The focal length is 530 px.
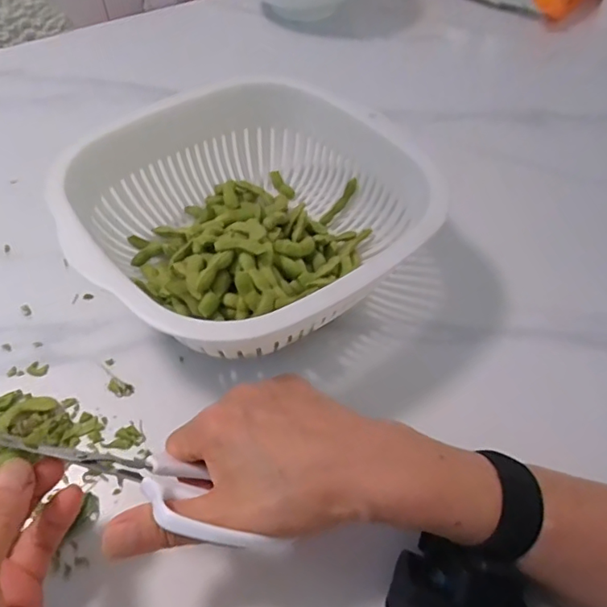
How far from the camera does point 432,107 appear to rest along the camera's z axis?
0.656 meters

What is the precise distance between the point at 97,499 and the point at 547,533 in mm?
248

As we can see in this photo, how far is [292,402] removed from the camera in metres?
0.282

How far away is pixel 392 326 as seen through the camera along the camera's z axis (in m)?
0.404

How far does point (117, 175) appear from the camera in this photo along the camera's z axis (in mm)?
427

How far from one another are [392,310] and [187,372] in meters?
0.162

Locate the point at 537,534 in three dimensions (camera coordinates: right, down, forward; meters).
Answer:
(0.109, 0.107, 0.248)

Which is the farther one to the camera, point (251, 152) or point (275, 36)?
point (275, 36)

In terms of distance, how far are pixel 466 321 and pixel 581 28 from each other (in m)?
0.549

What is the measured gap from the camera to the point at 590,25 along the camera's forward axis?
0.709 metres

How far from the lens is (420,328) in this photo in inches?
15.90

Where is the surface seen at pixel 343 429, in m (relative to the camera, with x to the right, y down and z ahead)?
(0.020, 0.063, 0.266)

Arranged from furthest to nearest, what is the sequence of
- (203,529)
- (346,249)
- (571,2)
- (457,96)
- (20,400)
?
(571,2)
(457,96)
(346,249)
(20,400)
(203,529)

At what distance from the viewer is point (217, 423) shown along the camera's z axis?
0.880ft

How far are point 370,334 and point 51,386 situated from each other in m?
0.228

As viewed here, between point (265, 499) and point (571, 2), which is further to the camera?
point (571, 2)

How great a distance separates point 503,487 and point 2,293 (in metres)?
0.382

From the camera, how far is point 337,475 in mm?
249

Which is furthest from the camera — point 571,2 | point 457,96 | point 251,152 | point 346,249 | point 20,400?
point 571,2

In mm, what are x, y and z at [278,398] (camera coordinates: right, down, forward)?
(-13, 51, 284)

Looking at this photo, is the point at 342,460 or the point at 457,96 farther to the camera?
the point at 457,96

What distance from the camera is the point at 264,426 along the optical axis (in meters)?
0.266

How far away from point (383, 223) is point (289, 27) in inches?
16.64
